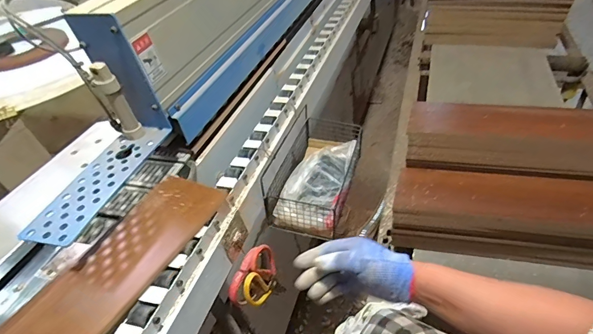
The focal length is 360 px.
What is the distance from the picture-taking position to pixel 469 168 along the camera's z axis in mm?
674

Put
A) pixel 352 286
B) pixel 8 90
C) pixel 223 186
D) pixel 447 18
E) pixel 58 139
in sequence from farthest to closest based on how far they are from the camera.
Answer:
pixel 58 139 → pixel 447 18 → pixel 8 90 → pixel 223 186 → pixel 352 286

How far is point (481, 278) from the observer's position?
1.299ft

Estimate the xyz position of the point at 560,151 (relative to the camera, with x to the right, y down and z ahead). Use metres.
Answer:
(0.475, -0.029, 0.592)

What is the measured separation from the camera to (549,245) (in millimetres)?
576

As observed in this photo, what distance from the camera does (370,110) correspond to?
240.9 centimetres

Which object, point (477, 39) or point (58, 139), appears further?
point (58, 139)

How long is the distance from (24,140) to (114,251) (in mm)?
2318

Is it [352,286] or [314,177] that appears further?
[314,177]

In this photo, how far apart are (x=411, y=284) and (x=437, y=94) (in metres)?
1.022

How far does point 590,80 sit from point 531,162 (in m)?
0.994

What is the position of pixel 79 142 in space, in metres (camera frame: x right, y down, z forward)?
(-0.381, -0.042, 0.698)

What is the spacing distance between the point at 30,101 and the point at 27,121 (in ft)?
5.592

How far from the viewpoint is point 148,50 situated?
55.3cm

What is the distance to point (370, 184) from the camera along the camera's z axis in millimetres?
1960

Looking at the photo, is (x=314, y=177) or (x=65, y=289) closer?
(x=65, y=289)

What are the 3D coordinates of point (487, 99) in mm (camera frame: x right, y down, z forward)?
(695, -246, 1240)

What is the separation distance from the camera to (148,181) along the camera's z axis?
0.627 m

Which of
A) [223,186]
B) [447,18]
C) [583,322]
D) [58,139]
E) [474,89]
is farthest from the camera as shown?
[58,139]

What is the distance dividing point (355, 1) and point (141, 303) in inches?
44.96

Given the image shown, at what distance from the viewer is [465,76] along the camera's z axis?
123.8cm

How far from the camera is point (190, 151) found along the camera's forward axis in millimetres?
649

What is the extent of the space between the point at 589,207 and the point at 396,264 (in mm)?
401
